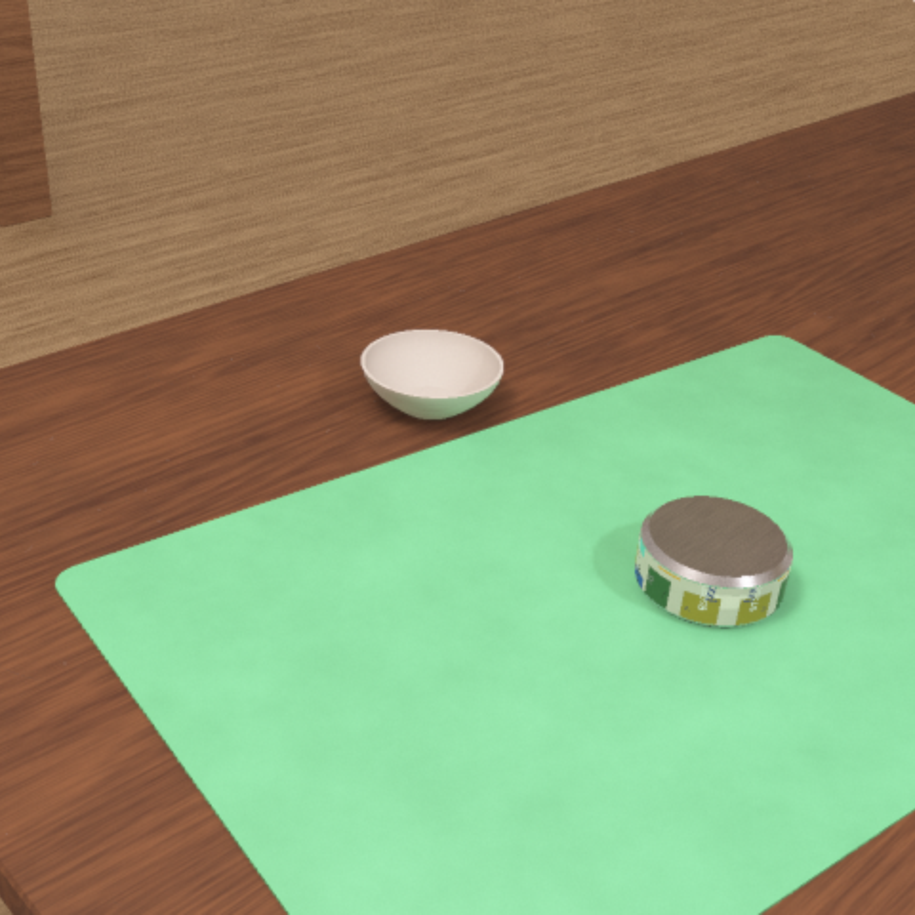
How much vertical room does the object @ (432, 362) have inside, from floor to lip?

31 mm

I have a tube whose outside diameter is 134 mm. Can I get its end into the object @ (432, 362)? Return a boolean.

False

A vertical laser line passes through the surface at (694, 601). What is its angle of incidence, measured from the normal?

90°

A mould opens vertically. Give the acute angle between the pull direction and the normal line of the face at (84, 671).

0°

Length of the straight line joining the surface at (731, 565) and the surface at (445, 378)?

292 mm

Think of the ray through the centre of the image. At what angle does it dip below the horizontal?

33°

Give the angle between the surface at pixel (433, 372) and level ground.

41°

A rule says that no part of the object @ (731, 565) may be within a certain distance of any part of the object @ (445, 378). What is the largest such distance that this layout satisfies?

160 mm

